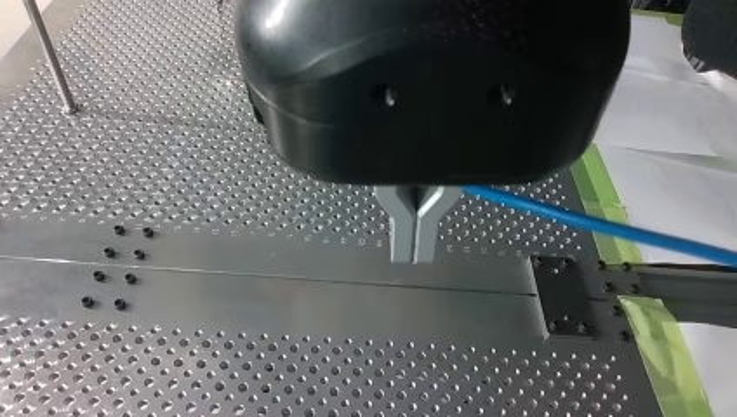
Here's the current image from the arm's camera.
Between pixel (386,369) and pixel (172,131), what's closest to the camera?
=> pixel (386,369)
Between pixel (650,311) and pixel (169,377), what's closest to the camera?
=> pixel (169,377)
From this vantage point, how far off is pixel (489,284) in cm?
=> 56.6 centimeters
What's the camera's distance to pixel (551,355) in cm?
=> 51.8 centimeters
